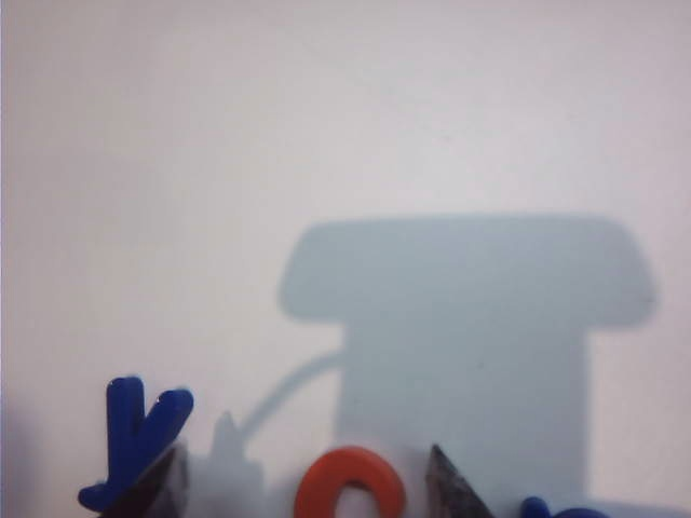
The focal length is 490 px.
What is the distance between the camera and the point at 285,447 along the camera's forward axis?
0.113 metres

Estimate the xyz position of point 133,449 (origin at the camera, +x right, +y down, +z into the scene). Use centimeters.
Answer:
(-5.3, 4.7, 12.0)

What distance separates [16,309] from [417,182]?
12.1 centimetres

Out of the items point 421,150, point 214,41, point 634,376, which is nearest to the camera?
point 634,376

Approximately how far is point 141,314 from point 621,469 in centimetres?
11.6

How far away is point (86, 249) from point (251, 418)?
7.0 centimetres

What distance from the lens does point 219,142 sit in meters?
0.135

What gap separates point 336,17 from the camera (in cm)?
13.3

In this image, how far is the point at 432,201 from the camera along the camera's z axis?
115mm

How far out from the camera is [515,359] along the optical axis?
0.338 ft

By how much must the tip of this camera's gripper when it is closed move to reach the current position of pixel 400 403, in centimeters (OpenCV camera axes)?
(2.0, -0.5, 1.2)

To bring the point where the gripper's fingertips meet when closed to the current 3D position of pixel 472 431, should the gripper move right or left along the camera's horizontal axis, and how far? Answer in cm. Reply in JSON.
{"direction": "right", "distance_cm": 3.4}

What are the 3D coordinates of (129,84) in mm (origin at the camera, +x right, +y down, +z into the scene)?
(-67, -52, 149)

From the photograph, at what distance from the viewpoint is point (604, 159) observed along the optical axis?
10.6 cm

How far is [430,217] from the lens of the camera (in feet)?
0.375

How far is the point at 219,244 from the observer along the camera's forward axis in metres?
0.129

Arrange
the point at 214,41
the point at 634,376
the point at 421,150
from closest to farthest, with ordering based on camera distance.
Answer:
1. the point at 634,376
2. the point at 421,150
3. the point at 214,41

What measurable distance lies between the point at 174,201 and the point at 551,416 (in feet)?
0.351

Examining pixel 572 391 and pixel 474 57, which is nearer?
pixel 572 391

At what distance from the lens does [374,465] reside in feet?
0.339

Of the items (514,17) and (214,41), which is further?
(214,41)

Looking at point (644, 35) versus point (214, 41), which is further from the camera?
point (214, 41)

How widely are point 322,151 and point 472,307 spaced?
0.054 meters

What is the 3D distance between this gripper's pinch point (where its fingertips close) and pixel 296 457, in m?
0.018

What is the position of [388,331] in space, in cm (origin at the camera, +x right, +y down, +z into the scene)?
(0.8, 1.7, 11.2)
